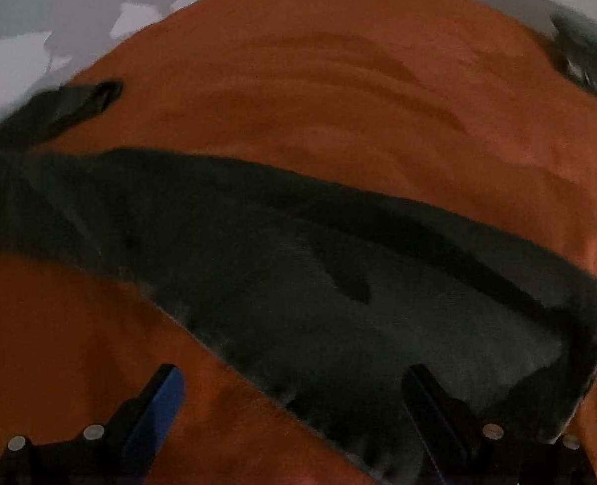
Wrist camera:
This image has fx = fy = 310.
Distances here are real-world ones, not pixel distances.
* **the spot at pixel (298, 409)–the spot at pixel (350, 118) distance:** 0.267 m.
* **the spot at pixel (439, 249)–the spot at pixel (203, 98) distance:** 0.309 m.
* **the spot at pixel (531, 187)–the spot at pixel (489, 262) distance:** 0.132 m.
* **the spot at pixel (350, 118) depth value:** 0.294 m.
